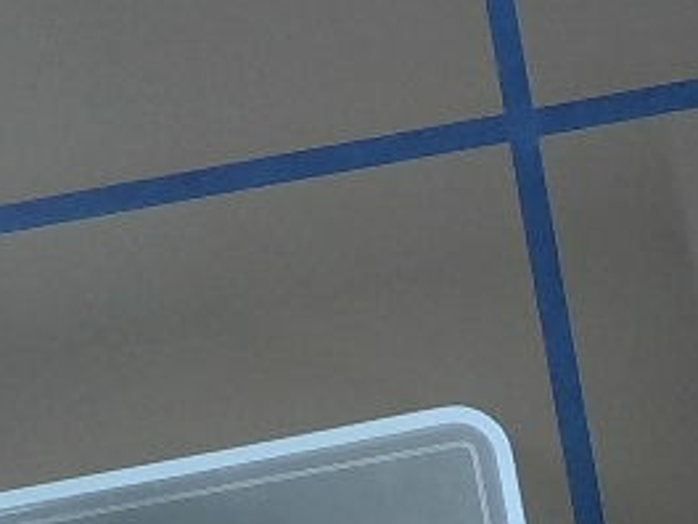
Q1. Checking: how far is the spot at (678, 284) from my camera right now?
A1. ~41.3 cm

Q2. Find the depth of the spot at (170, 435).
A2. ~43.6 cm

Q3. What distance separates the spot at (6, 268) from the camera?
A3. ~44.8 cm

Q4. Guess how far the spot at (300, 115) is from the lens.
A4. ~43.6 cm

